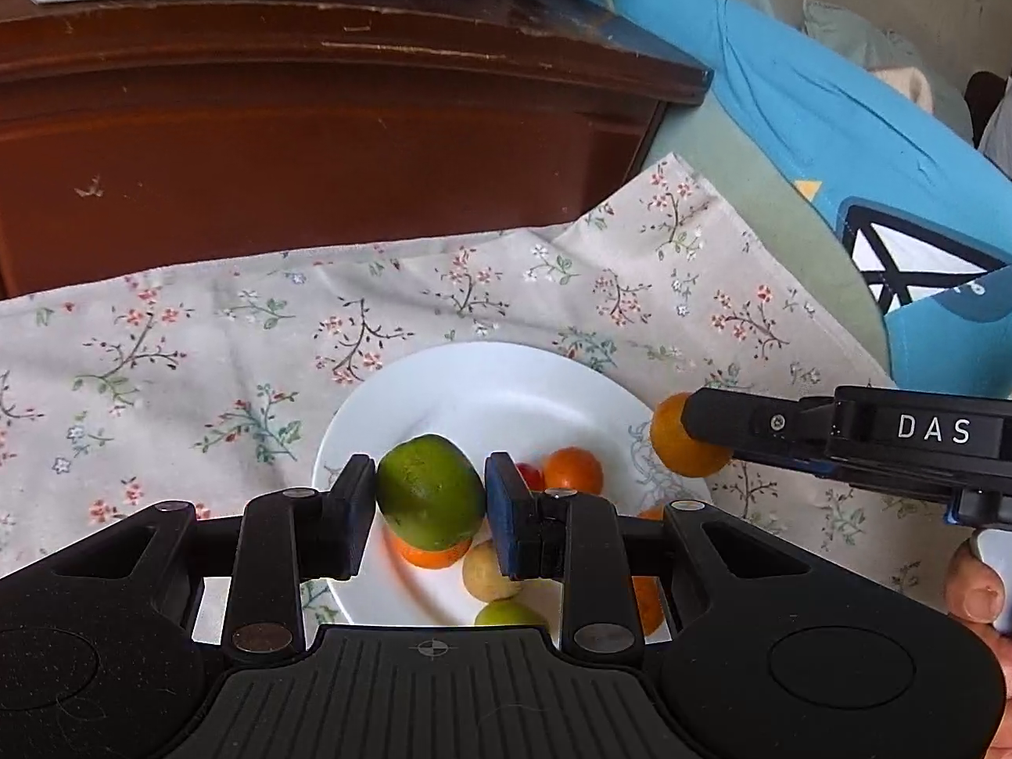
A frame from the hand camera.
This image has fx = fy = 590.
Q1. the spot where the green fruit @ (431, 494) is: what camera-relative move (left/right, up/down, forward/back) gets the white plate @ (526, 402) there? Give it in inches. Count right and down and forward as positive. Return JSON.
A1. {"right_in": -2.0, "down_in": 0.1, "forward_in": -6.7}

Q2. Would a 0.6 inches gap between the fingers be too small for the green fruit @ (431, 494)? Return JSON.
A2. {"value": true}

